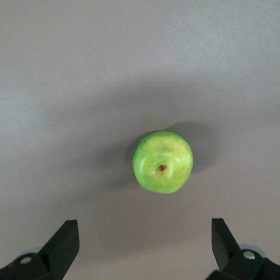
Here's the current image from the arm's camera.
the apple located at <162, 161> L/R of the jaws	Right
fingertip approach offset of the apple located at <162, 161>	5 in
